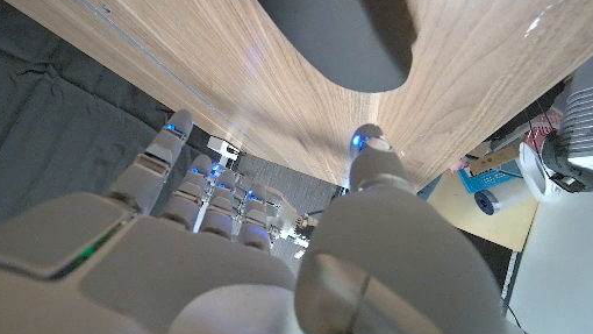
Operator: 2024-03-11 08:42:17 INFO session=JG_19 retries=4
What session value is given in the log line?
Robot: JG_19
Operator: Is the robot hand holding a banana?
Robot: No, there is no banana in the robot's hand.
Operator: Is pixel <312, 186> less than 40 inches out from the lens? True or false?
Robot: false
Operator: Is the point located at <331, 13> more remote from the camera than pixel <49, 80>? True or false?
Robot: false
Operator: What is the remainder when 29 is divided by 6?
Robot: The remainder is 5.
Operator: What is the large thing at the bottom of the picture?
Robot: A grey robot hand
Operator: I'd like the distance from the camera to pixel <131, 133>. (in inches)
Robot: 30.7 inches
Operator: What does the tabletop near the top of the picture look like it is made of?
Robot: It has a light brown wood-grain surface.
